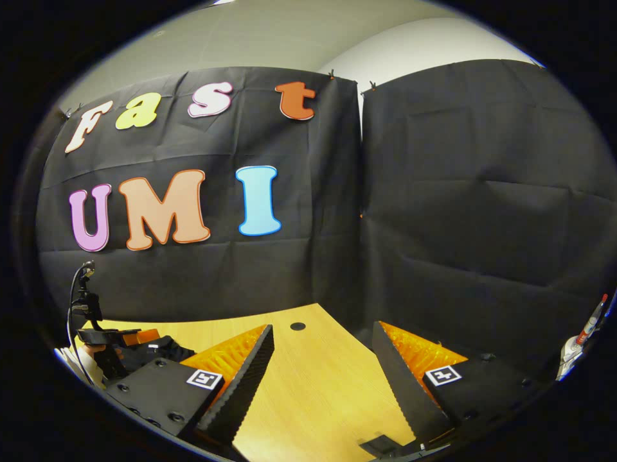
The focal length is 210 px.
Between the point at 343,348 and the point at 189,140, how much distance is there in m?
1.060

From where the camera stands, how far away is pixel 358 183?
115.6 centimetres

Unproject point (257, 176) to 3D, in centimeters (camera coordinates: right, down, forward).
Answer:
(-21.3, -26.6, 85.1)

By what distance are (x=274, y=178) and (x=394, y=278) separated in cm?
78.1

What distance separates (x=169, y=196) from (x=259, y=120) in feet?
1.829

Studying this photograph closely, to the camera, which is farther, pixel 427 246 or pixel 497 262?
pixel 427 246

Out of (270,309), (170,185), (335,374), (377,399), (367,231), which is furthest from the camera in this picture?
(367,231)

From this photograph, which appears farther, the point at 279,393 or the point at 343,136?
the point at 343,136

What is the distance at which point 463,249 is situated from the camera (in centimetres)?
68.4

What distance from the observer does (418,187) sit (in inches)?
34.89

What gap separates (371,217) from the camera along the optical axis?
44.72 inches

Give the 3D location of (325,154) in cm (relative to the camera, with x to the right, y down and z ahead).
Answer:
(8.2, -43.5, 100.1)

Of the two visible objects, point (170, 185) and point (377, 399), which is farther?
point (170, 185)

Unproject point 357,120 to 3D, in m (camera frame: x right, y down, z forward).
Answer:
(0.285, -0.778, 1.116)

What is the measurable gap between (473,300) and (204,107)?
58.99 inches

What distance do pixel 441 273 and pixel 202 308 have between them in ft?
3.320

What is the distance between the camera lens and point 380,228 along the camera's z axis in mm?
1074

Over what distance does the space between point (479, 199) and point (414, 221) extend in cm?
34.2

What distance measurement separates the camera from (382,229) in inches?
42.05

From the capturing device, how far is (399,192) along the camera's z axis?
98.2 centimetres

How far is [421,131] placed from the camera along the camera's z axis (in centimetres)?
85.4

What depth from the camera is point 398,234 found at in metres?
0.973

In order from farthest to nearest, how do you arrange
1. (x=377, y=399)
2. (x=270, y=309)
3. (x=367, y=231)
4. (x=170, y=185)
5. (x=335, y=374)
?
(x=367, y=231)
(x=270, y=309)
(x=170, y=185)
(x=335, y=374)
(x=377, y=399)
